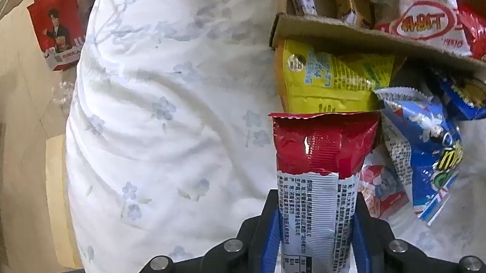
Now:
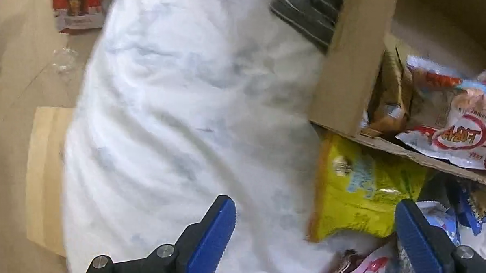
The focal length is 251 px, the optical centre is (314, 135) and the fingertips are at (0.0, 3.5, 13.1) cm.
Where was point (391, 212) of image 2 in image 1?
[360, 100]
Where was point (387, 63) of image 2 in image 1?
out of view
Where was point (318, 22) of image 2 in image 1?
out of view
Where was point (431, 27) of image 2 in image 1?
out of view
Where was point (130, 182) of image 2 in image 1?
[118, 137]
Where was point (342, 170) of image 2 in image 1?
[295, 67]
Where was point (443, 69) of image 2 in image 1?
out of view
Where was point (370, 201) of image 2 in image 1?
[331, 89]
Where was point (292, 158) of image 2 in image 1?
[257, 79]
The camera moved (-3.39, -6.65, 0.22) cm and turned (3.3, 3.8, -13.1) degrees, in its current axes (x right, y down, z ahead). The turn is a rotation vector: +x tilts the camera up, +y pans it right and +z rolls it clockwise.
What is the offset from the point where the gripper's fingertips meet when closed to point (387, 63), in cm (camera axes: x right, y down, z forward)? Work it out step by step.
Same point in image 1: out of view, so can't triangulate
Depth by eye ≈ 22.2 cm
Right of the camera ≈ 6.8 cm
Down from the camera ≈ -6.7 cm
From the fingertips = (right, down, depth) - fingertips = (6.8, -6.7, 22.2) - (0.0, 3.5, 13.1) = (6.8, -10.2, 9.1) cm
Is that point where the fingertips would close? no
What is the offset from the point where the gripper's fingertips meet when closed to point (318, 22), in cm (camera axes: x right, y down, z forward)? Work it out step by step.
Same point in image 1: out of view, so can't triangulate
Depth by eye ≈ 22.9 cm
Right of the camera ≈ 0.4 cm
Down from the camera ≈ -11.1 cm
From the fingertips = (right, down, depth) - fingertips = (0.4, -11.1, 22.9) - (0.0, 3.5, 13.1) = (0.4, -14.6, 9.8) cm
Is that point where the fingertips would close? no
